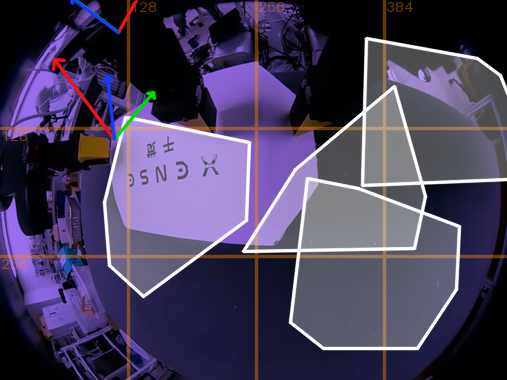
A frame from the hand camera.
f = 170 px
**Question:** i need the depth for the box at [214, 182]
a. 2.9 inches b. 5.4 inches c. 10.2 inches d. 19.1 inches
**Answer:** b

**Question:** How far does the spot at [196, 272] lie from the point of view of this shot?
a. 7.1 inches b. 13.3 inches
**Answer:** a

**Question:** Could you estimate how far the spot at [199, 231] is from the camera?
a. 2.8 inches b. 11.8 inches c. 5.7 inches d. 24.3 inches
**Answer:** c

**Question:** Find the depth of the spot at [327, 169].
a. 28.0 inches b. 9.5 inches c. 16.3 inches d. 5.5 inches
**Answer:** d

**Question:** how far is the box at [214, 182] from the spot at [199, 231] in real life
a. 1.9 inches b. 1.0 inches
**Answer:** a

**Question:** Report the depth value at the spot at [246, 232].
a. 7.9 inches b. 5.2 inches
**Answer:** b

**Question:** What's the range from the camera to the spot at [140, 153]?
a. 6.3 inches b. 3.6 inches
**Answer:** a

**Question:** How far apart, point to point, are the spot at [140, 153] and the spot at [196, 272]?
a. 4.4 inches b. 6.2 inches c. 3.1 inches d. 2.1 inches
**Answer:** b

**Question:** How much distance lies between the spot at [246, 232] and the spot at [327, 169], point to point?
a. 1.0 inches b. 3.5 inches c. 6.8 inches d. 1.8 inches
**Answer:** b

